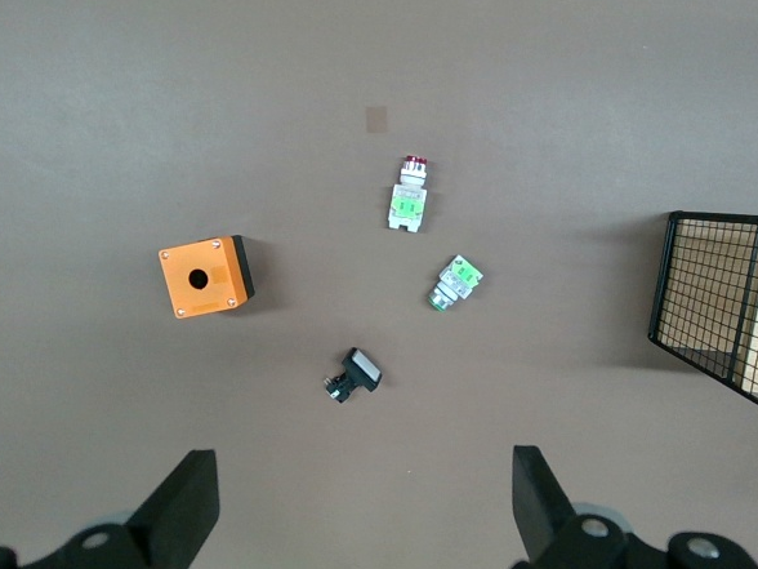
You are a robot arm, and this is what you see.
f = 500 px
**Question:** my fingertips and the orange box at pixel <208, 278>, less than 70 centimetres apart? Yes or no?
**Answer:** yes

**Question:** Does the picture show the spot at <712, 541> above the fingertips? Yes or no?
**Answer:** no

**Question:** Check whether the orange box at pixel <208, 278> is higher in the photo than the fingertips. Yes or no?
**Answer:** yes

